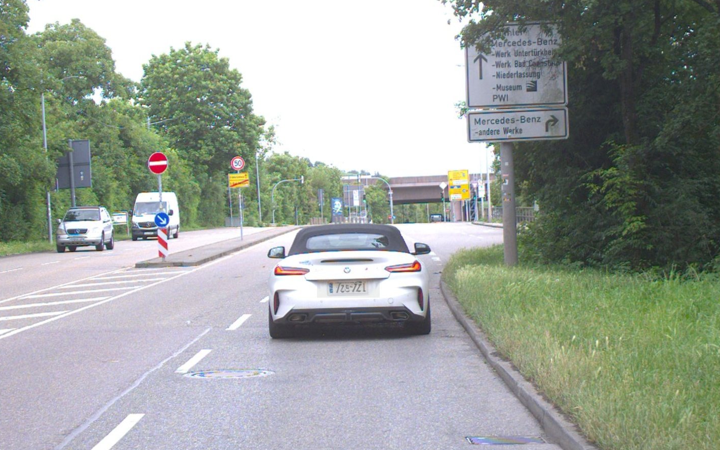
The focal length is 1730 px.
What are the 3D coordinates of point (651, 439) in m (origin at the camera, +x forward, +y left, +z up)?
(9.19, -1.54, -1.12)

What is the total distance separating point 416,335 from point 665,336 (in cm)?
670

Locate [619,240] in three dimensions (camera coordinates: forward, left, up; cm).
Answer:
(3394, -506, -31)

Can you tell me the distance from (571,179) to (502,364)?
20.7 metres

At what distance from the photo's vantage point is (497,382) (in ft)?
49.6

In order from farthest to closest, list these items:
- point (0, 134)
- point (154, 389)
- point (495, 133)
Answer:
point (0, 134) → point (495, 133) → point (154, 389)

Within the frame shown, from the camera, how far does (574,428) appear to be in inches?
429

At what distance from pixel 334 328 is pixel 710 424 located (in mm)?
9725

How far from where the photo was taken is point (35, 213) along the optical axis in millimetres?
72233

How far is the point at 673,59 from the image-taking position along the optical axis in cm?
3577

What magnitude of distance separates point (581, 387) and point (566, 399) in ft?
1.14

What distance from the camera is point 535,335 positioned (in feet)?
51.9

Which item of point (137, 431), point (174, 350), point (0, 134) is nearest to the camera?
point (137, 431)

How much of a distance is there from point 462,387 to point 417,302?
4.09 metres

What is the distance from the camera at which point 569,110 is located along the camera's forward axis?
107 ft

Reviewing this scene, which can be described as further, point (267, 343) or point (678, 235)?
point (678, 235)

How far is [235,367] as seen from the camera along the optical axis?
16936 mm

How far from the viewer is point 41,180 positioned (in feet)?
234

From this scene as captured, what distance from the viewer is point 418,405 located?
13427 millimetres

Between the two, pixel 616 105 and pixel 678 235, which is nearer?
pixel 678 235

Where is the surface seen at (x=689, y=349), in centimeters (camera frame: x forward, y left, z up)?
(1300, -246, -92)

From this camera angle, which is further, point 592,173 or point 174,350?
point 592,173

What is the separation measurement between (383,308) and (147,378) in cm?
362
